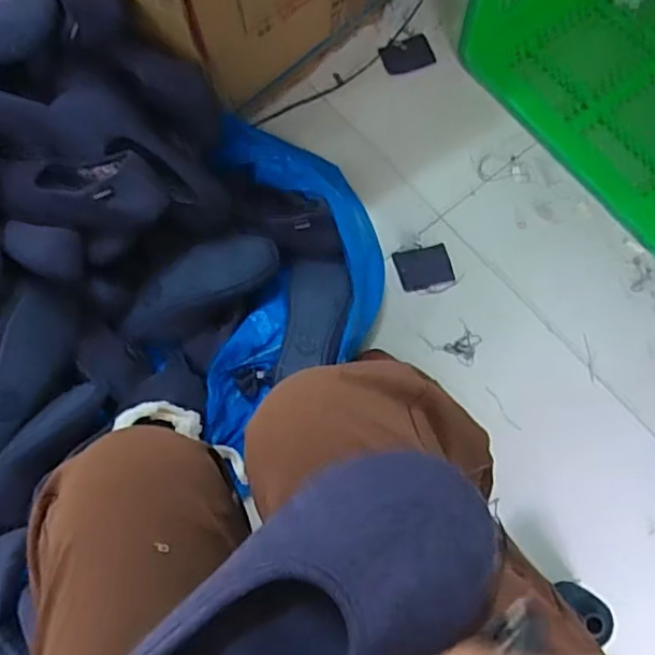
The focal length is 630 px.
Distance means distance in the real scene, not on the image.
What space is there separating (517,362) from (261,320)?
0.35 meters

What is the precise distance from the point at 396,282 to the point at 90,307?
41.7 cm

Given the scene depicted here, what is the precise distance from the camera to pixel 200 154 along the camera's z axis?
872 mm

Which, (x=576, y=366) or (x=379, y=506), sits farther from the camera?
(x=576, y=366)

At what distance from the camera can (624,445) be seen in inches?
32.07

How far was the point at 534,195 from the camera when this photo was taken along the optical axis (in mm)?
938

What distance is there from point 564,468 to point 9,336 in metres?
0.71

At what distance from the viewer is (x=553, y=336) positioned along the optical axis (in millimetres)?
871

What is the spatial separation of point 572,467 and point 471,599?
1.919ft

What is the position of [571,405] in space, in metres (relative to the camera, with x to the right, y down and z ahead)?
(0.327, 0.104, 0.836)

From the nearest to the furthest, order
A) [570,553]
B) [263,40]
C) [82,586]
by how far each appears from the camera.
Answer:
[82,586] < [570,553] < [263,40]

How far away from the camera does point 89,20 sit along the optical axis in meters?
0.79

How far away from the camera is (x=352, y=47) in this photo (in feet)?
3.40

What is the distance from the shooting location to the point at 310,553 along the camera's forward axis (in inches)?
11.57

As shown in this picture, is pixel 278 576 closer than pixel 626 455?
Yes

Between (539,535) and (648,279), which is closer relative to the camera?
(539,535)

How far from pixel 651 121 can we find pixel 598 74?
0.371 ft

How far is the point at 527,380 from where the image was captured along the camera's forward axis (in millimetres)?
846

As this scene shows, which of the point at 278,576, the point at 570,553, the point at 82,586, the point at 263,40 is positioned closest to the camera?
the point at 278,576

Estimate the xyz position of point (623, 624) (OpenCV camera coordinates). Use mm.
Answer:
(356, 357, 752)

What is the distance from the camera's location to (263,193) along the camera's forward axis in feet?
2.79

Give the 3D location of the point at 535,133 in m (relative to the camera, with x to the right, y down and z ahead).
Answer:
(0.324, -0.302, 0.974)

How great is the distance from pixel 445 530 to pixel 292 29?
31.01 inches
